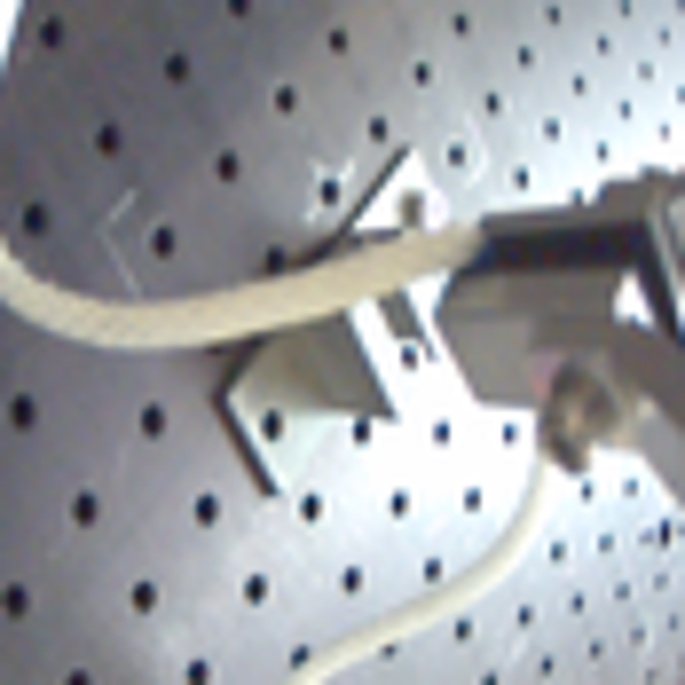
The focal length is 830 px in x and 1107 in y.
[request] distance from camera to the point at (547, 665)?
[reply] around 32.0 cm
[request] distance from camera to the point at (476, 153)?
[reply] around 27.8 cm
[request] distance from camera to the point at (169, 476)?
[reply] around 21.0 cm
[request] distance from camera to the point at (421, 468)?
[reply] around 26.6 cm
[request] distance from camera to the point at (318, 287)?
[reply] around 14.1 cm
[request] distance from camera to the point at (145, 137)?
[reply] around 20.2 cm
